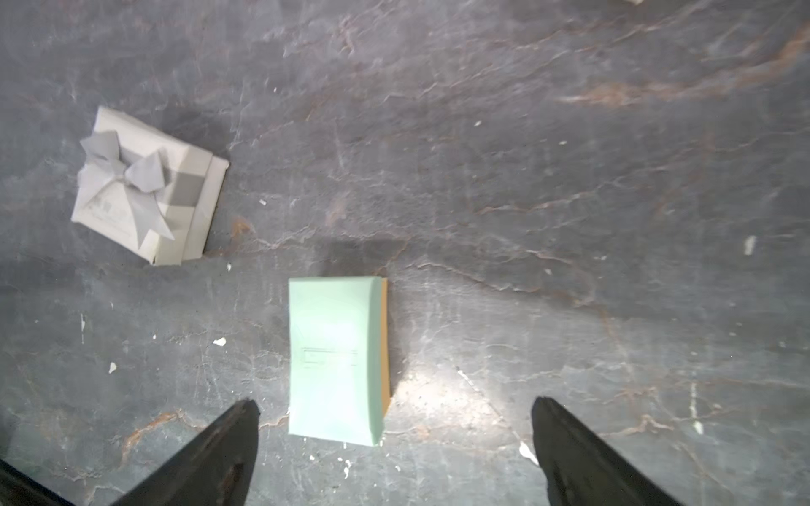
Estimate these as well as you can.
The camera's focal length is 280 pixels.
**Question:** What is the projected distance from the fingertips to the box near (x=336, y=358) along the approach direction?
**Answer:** about 0.049 m

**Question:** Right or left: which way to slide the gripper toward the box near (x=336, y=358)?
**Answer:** left

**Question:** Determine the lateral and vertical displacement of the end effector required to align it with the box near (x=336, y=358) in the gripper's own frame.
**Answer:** left 0.034 m and down 0.027 m

